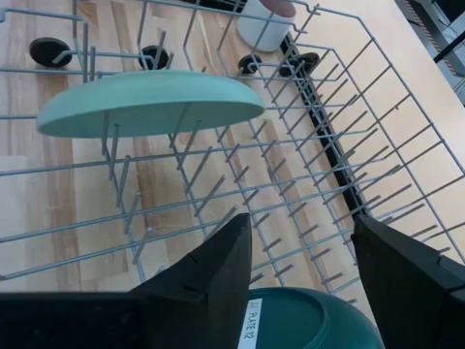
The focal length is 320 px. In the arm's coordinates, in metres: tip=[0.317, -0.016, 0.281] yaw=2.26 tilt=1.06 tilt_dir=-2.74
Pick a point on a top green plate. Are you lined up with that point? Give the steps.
Top green plate: at (145, 98)
Going straight down, the gripper lands at: (156, 342)
Gap right in the image ≈ -0.068 m
Gap up in the image ≈ 0.113 m
Image right, in the arm's axes = (cos(yaw), sin(yaw)) = (cos(2.26), sin(2.26)) = (-0.636, 0.772)
Image up, in the arm's axes = (-sin(yaw), cos(yaw)) = (-0.772, -0.636)
Move = gap right × image right + gap up × image up = -0.068 × (-0.636, 0.772) + 0.113 × (-0.772, -0.636) = (-0.044, -0.124) m
New position = tip + move = (0.317, -0.016) + (-0.044, -0.124) = (0.273, -0.140) m
Distance to move = √((-0.044)² + (-0.124)²) = 0.132 m
Lined up (within 0.02 m)? 0.132 ≥ 0.02, so no
